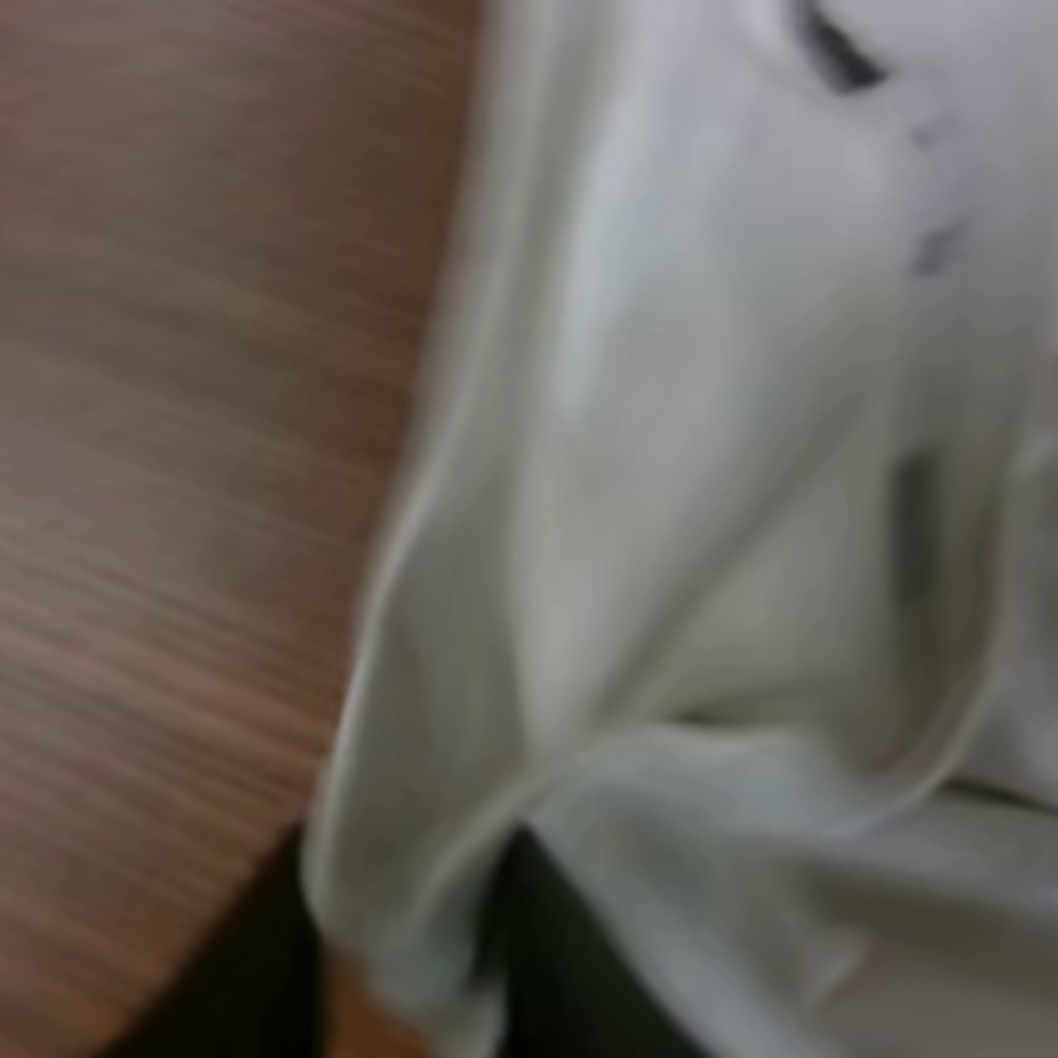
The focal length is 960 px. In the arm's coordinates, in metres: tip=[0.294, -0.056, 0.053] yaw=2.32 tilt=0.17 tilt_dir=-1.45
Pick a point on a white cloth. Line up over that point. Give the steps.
White cloth: pixel (865, 606)
Going straight down, the gripper lands at: (470, 594)
Offset right in the image ~ 0.065 m
Offset up in the image ~ -0.002 m
Image right, in the arm's axes = (cos(yaw), sin(yaw)) = (cos(2.32), sin(2.32)) = (-0.681, 0.732)
Image up, in the arm's axes = (-sin(yaw), cos(yaw)) = (-0.732, -0.681)
Move = offset right * image right + offset up * image up = 0.065 * (-0.681, 0.732) + (-0.002) * (-0.732, -0.681) = (-0.043, 0.049) m
New position = tip + move = (0.294, -0.056) + (-0.043, 0.049) = (0.251, -0.007) m
Length of the move = sqrt((-0.043)**2 + 0.049**2) = 0.065 m
Lined up already (within 0.02 m)? 0.065 >= 0.02, so no
